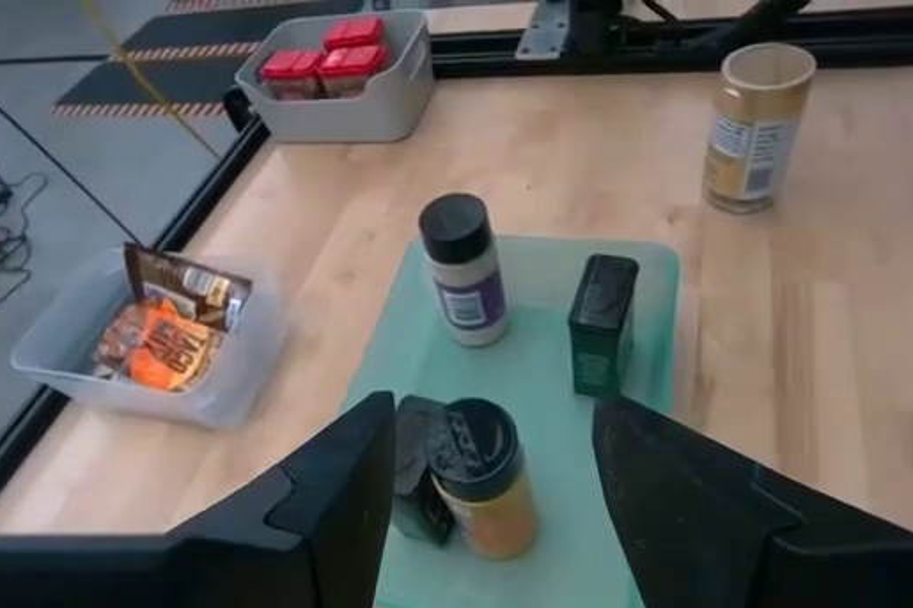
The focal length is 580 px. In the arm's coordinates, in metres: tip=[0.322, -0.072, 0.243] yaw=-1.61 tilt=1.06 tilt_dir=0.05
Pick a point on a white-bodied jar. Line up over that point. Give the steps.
White-bodied jar: at (454, 224)
Going straight down, the gripper lands: below the picture
Gap right in the picture ≈ -0.021 m
Gap up in the picture ≈ 0.220 m
Picture right, in the arm's axes = (cos(yaw), sin(yaw)) = (cos(-1.61), sin(-1.61)) = (-0.039, -0.999)
Picture up, in the arm's axes = (-sin(yaw), cos(yaw)) = (0.999, -0.039)
Move = gap right * picture right + gap up * picture up = -0.021 * (-0.039, -0.999) + 0.220 * (0.999, -0.039) = (0.221, 0.012) m
Target = tip + move = (0.322, -0.072) + (0.221, 0.012) = (0.543, -0.060) m
Distance to move = sqrt(0.221^2 + 0.012^2) = 0.221 m
Lined up to begin with (within 0.02 m)? 0.221 >= 0.02, so no
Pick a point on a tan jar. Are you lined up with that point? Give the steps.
Tan jar: at (474, 449)
Going straight down, the gripper lands: below the picture
Gap right in the picture ≈ -0.016 m
Gap up in the picture ≈ 0.070 m
Picture right, in the arm's axes = (cos(yaw), sin(yaw)) = (cos(-1.61), sin(-1.61)) = (-0.039, -0.999)
Picture up, in the arm's axes = (-sin(yaw), cos(yaw)) = (0.999, -0.039)
Move = gap right * picture right + gap up * picture up = -0.016 * (-0.039, -0.999) + 0.070 * (0.999, -0.039) = (0.071, 0.013) m
Target = tip + move = (0.322, -0.072) + (0.071, 0.013) = (0.393, -0.059) m
Distance to move = sqrt(0.071^2 + 0.013^2) = 0.072 m
Lined up (within 0.02 m)? 0.072 >= 0.02, so no
